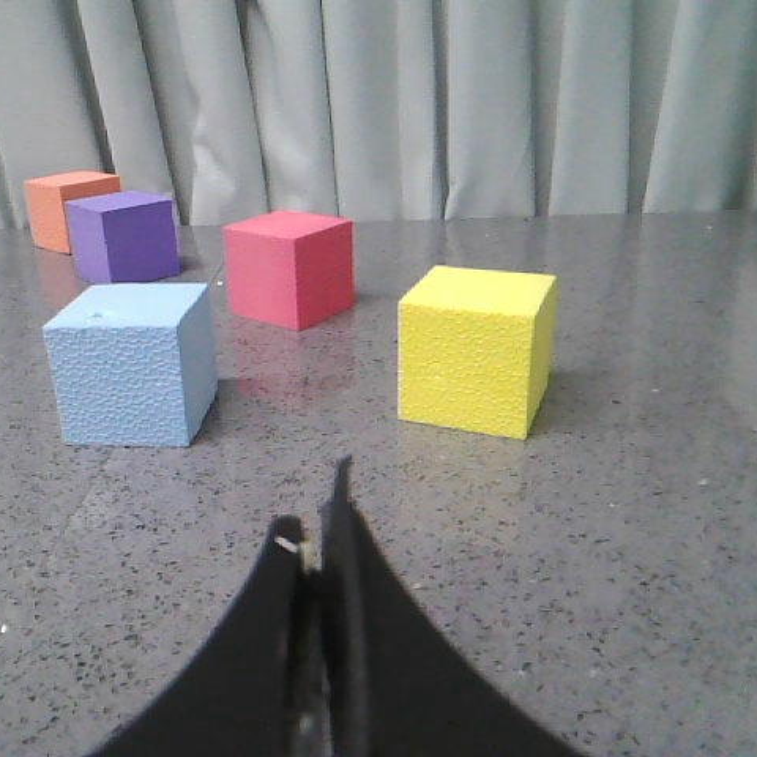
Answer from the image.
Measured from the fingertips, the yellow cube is 0.235 metres away.
